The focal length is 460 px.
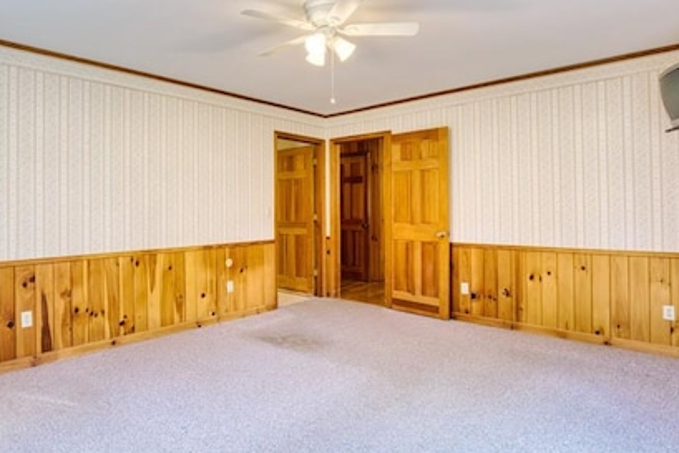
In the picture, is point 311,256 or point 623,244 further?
point 311,256

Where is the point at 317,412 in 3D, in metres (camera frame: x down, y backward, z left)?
(1.03, -2.66, 0.14)

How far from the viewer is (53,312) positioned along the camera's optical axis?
3.43m

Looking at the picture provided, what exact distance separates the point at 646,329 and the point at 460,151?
218 cm

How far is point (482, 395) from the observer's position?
2989 millimetres

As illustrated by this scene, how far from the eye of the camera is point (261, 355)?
3643mm

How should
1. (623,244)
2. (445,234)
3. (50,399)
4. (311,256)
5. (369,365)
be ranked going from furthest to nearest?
(311,256)
(445,234)
(623,244)
(369,365)
(50,399)

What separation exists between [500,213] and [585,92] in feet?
4.22

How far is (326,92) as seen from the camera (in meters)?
4.80

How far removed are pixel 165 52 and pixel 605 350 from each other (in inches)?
166

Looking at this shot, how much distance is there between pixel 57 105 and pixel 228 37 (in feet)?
5.01

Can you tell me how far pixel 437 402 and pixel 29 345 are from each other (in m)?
2.92

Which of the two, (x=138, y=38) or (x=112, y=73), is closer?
(x=138, y=38)

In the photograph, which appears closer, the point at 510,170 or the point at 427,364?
the point at 427,364

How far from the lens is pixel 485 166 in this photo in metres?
4.81

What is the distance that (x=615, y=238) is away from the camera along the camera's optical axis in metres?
4.17

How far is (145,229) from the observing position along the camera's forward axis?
160 inches

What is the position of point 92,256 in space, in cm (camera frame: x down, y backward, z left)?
(25, -366, 206)

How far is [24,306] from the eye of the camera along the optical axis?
3.27m

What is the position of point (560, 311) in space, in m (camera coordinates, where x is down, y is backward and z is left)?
(0.74, -4.42, -1.93)

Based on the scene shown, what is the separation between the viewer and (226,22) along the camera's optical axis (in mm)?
2901

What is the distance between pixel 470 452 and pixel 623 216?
2746 millimetres

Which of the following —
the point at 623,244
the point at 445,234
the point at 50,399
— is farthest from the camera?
the point at 445,234
